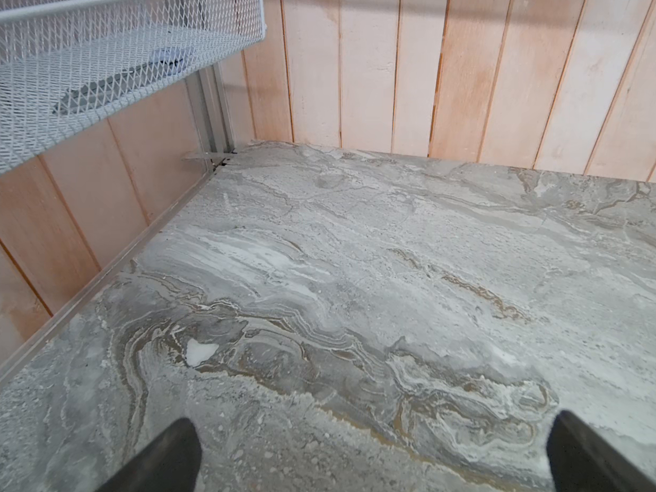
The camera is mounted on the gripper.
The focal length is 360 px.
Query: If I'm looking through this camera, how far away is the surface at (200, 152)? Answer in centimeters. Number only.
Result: 48.9
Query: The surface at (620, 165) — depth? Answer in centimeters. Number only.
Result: 40.3
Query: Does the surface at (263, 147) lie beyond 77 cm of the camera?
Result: no
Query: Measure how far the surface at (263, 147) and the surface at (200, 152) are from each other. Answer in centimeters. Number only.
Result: 8.4
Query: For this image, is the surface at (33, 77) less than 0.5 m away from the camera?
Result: yes
